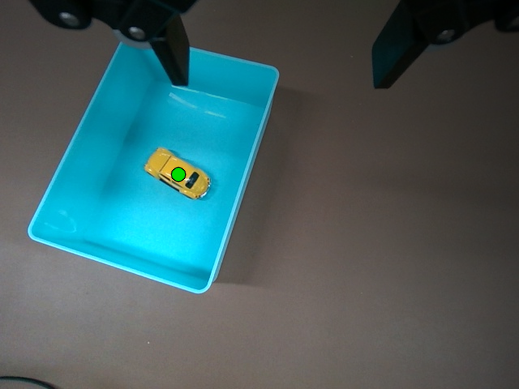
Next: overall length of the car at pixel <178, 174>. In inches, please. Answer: 4.1 inches.
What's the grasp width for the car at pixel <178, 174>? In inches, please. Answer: 1.7 inches.
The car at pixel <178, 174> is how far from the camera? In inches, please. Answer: 18.5 inches.
